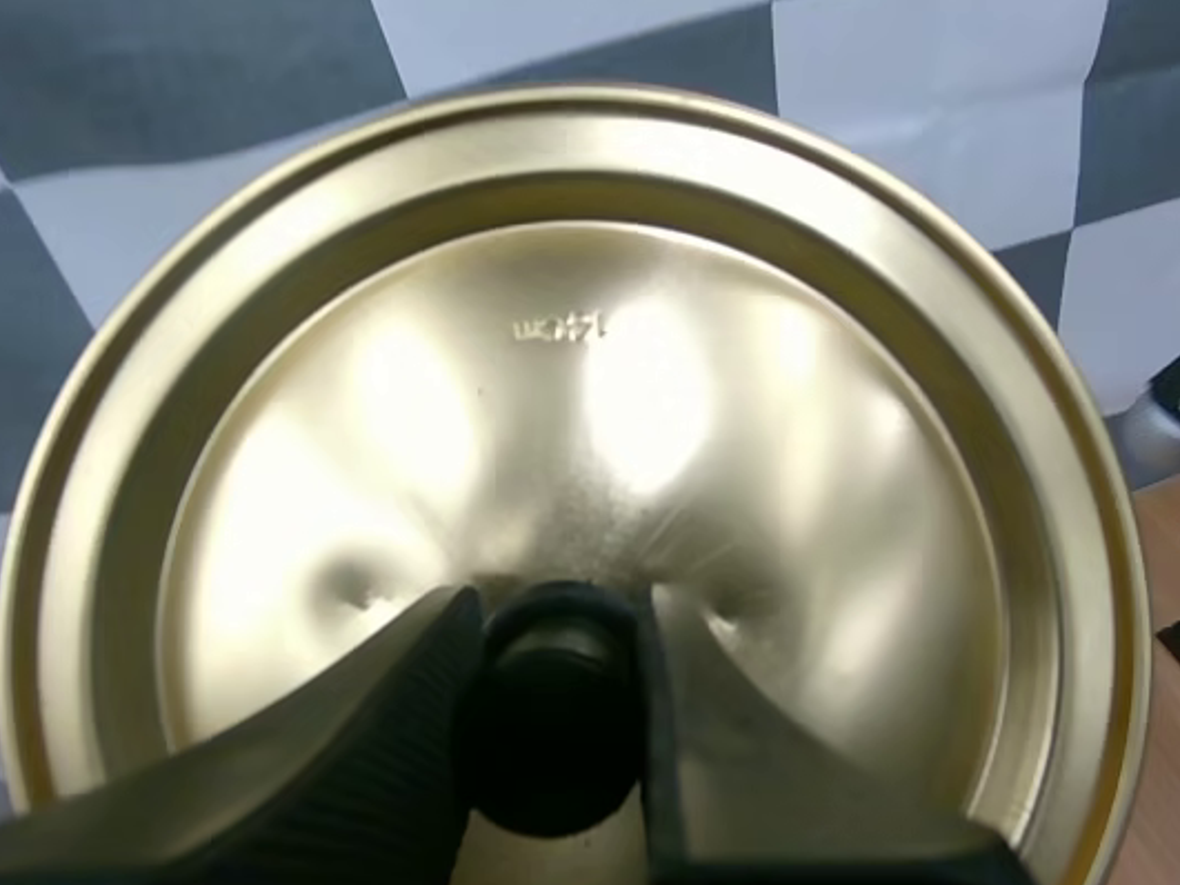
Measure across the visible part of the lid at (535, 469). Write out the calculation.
Physical span ≈ 18.2 cm
Edges: (55, 414), (1134, 538)
Span in the image = √((1134 − 55)² + (538 − 414)²) = 1086 px
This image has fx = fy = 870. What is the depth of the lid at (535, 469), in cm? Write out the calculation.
Distance = focal length × physical span / span in the image = 870 × 18.2 / 1086 = 14.6 cm
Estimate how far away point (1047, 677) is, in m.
0.15
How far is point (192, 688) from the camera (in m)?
0.15
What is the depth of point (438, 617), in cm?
11.0
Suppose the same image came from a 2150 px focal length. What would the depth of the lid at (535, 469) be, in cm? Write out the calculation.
Distance = focal length × physical span / span in the image = 2150 × 18.2 / 1086 = 36.0 cm
